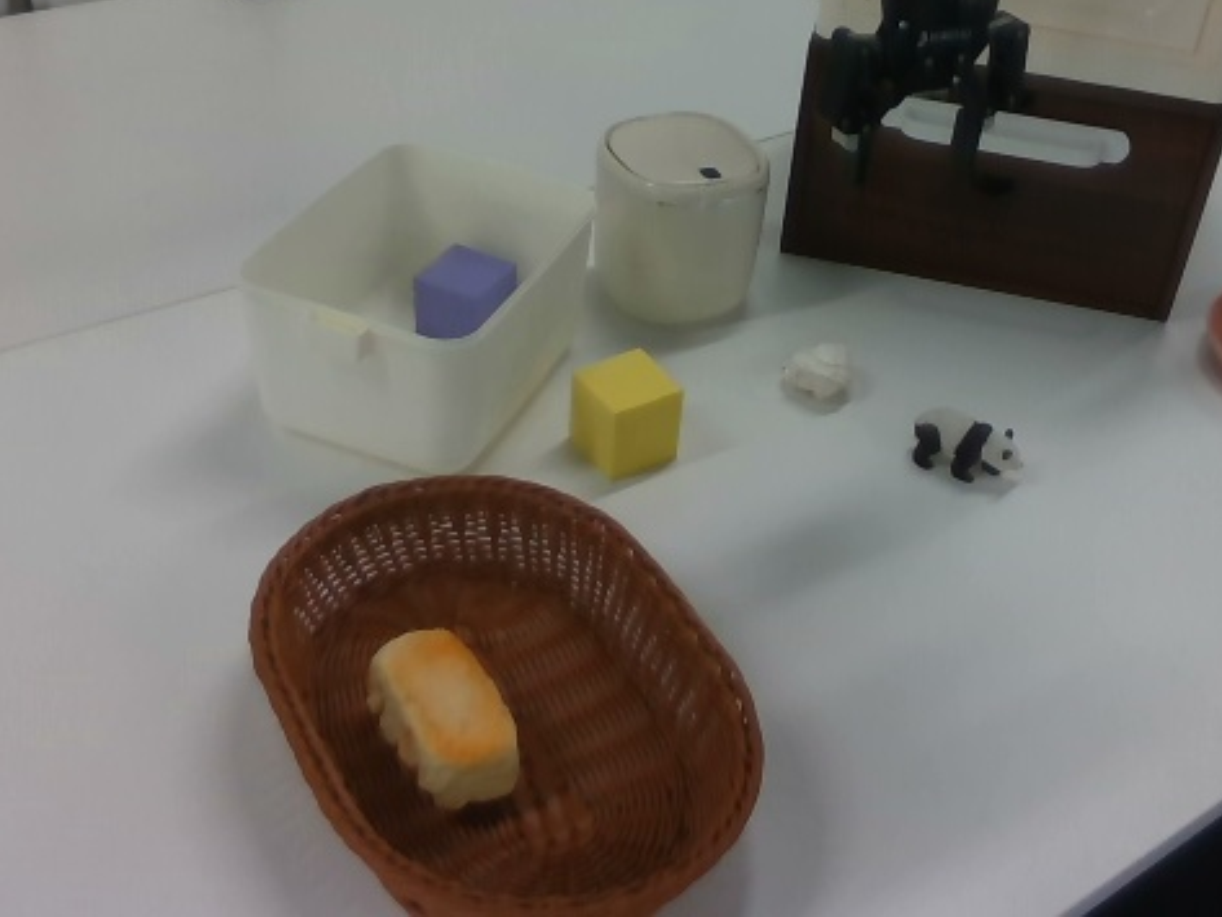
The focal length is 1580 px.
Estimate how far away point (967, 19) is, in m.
0.971
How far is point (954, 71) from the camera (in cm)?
102.2
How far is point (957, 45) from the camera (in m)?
1.011
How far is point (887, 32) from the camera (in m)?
0.995
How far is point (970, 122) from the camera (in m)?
1.062
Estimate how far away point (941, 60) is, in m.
1.012
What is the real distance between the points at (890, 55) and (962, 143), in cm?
11.1
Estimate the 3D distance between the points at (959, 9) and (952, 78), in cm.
6.8
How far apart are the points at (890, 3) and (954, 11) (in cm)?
4.3
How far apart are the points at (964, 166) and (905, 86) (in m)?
0.099
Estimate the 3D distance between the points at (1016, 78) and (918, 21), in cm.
10.9
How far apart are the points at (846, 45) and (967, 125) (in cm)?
12.8
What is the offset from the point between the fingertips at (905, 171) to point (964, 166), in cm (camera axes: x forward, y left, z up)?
1.2, -4.2, 0.4
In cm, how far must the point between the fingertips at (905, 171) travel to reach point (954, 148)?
4.4
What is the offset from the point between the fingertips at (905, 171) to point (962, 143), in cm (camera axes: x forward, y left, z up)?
1.1, -4.0, 2.0
